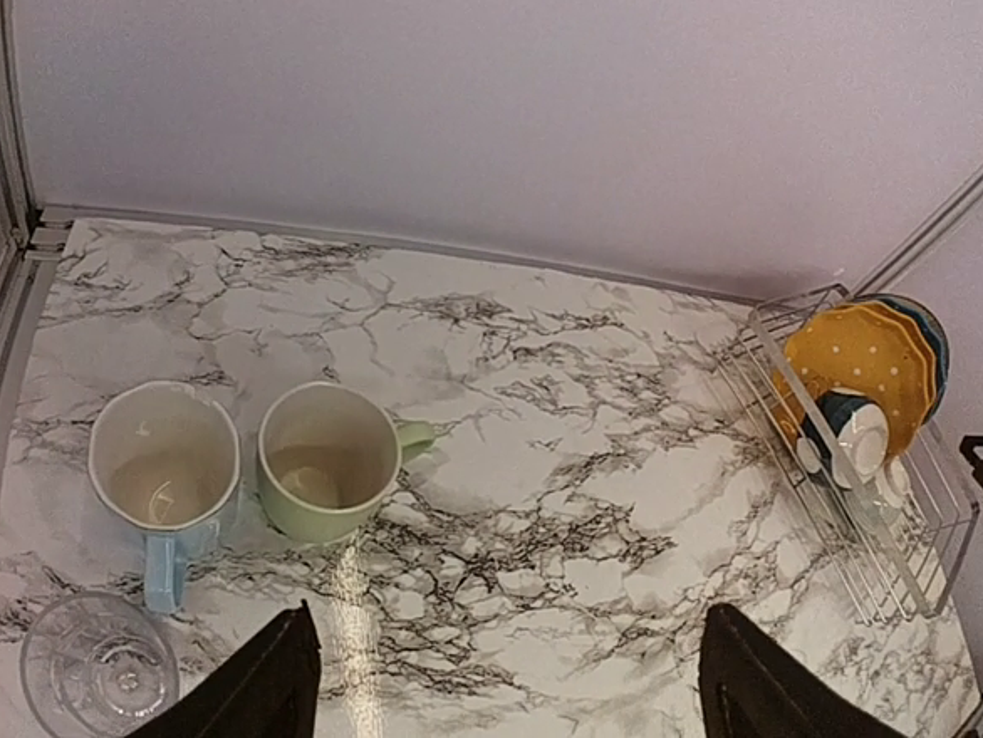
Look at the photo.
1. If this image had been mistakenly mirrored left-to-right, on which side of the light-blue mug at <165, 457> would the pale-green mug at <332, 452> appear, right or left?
left
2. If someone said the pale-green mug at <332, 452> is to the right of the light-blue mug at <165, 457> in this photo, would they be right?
yes
